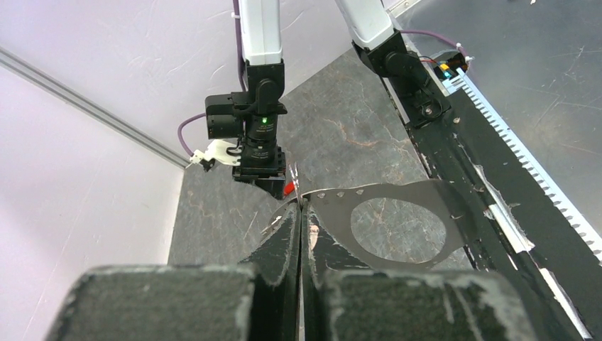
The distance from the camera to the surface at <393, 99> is 615 mm.
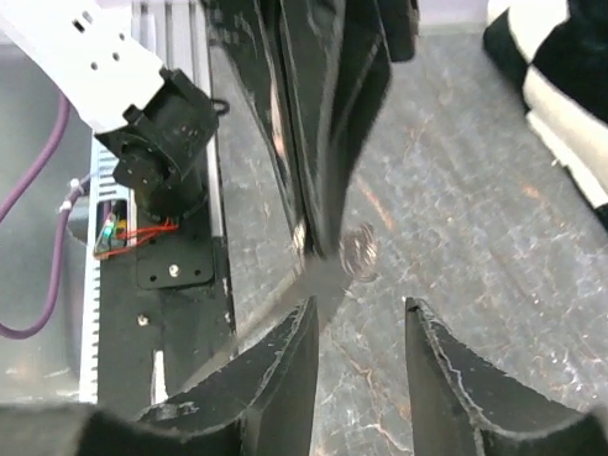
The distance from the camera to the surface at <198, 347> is 482 mm.
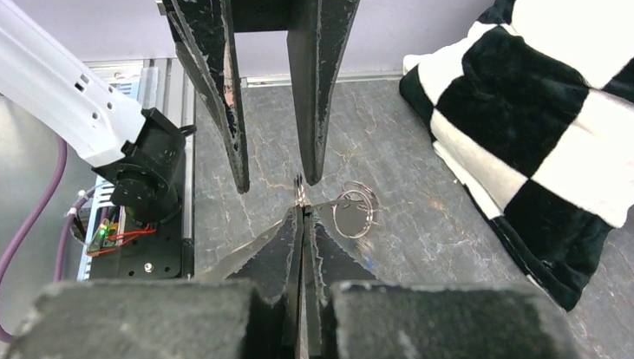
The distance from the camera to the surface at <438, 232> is 507 mm.
